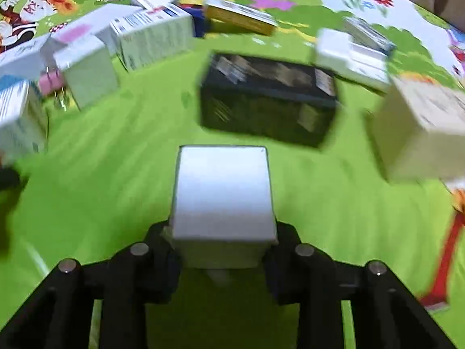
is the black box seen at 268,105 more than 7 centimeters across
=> no
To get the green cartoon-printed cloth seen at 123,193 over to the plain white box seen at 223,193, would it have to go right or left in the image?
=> right
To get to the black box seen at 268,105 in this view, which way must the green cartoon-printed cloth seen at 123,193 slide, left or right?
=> right
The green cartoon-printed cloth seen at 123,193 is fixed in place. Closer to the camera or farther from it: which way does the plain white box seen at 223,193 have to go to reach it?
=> farther
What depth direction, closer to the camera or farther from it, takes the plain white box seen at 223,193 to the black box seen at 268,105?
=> farther
